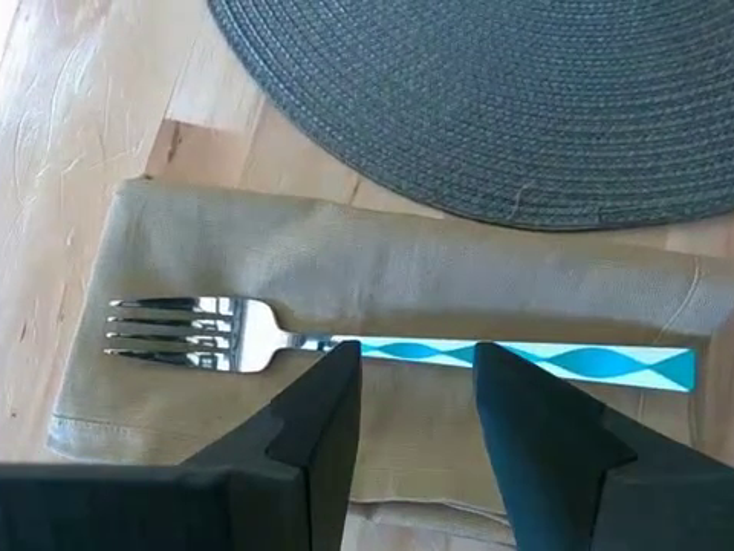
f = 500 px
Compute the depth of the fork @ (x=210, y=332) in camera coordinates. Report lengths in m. 0.197
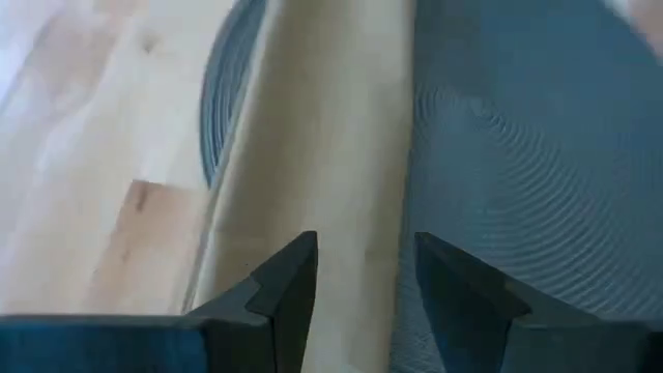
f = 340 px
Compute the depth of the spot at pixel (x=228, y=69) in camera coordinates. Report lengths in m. 0.227
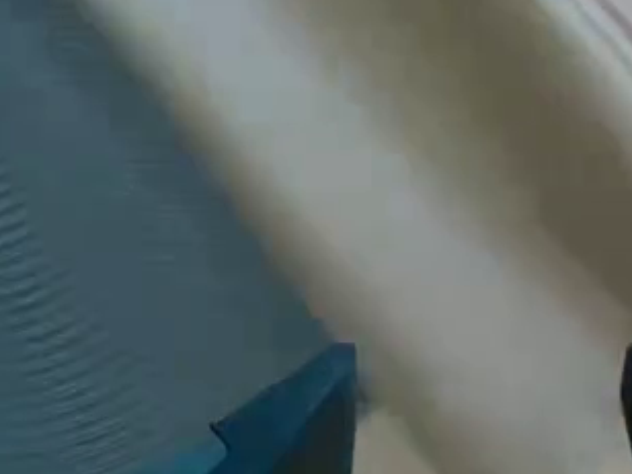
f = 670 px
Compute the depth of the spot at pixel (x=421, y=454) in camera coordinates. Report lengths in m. 0.194
